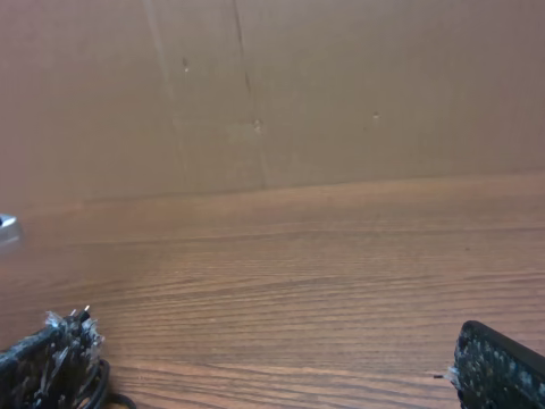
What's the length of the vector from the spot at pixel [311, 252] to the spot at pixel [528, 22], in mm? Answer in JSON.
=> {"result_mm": 424}
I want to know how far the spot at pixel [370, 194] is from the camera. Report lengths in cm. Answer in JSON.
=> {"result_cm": 57.3}
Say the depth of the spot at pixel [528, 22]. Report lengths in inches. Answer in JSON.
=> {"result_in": 18.9}
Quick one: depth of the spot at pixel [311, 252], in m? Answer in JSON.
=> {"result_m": 0.456}
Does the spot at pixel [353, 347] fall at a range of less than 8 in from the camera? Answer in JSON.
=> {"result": false}
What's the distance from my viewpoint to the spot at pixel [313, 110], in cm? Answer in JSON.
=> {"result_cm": 58.7}
